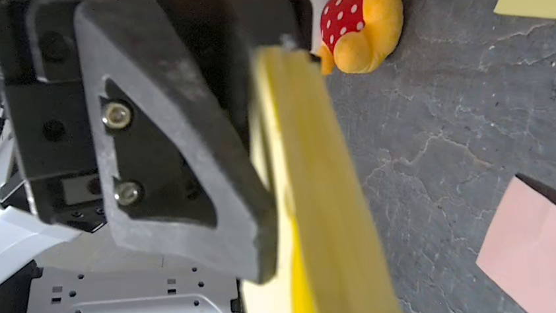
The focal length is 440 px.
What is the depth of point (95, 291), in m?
0.43
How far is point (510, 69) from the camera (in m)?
0.35
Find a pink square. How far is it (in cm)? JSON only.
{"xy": [538, 240], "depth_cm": 31.0}
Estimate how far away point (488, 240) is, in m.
0.35
